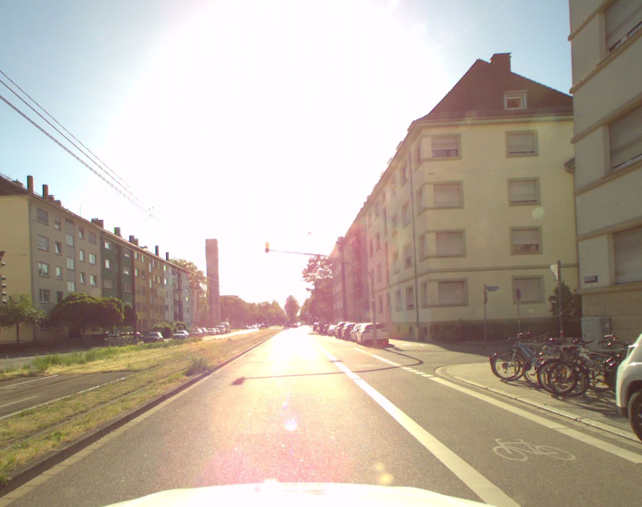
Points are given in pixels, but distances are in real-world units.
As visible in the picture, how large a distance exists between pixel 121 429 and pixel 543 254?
94.1 ft

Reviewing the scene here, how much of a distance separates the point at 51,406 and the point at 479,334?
20.9m

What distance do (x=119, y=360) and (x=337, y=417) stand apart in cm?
1637

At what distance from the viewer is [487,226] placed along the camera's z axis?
28967mm

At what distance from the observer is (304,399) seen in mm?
8188

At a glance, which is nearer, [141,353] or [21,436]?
[21,436]

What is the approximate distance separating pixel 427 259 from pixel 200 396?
2210cm

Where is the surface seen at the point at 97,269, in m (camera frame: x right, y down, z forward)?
(-30.36, 2.10, 55.99)

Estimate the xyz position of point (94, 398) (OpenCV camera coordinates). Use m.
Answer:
(-4.98, 3.12, 8.67)

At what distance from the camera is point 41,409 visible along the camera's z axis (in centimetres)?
766

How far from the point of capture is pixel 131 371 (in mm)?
14263

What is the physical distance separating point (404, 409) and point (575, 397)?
3.13 metres

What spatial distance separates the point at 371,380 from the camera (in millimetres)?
10884

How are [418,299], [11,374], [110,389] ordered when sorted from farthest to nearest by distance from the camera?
[418,299] → [11,374] → [110,389]

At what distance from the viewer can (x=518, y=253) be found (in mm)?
28809

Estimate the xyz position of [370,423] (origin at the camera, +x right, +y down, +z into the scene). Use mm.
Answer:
(739, 2541, 6269)

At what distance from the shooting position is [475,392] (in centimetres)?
882

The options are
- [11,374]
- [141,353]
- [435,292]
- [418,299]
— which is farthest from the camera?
[418,299]

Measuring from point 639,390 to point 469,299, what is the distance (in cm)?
2366

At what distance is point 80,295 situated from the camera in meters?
43.4

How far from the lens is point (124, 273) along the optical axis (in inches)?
2589

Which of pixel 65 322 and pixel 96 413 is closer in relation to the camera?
pixel 96 413

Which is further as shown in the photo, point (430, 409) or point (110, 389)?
point (110, 389)
